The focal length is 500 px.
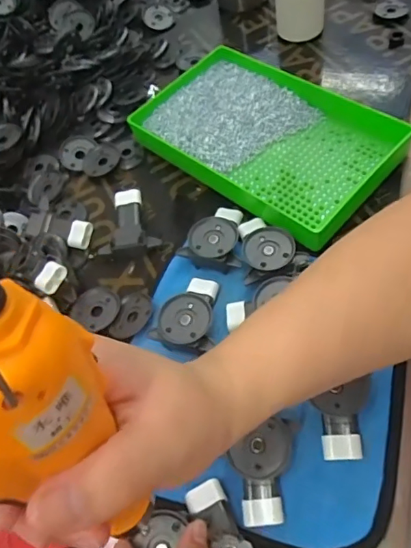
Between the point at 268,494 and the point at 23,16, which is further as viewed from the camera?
the point at 23,16

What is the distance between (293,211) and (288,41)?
0.908 feet

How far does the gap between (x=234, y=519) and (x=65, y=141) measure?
41.0 cm

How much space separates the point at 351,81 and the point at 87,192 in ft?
1.019

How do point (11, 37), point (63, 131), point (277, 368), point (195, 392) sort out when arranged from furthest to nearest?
point (11, 37) → point (63, 131) → point (277, 368) → point (195, 392)

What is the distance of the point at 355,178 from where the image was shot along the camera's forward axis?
45.1 cm

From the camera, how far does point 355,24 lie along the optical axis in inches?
23.45

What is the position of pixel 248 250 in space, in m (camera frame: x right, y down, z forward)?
(0.036, -0.019, 0.411)

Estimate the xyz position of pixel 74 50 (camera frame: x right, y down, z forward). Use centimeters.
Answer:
(-15.9, -27.1, 59.0)

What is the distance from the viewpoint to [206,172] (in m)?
0.457

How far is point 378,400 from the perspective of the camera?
0.338 meters

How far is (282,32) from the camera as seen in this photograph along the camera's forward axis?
0.590 metres

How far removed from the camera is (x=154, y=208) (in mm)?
491

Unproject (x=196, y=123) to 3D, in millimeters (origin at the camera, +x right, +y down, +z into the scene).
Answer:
(-9, -155, 503)

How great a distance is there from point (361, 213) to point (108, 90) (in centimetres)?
31.9

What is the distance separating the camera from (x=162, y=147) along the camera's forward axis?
48.7 cm

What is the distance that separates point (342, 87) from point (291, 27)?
11.7 cm

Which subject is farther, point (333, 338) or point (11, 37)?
point (11, 37)

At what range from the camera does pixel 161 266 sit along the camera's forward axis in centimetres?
45.1

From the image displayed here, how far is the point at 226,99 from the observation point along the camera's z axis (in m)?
0.512

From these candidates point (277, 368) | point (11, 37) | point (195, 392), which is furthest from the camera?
point (11, 37)

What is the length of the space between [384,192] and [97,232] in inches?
10.75

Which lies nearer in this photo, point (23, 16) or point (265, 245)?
point (265, 245)
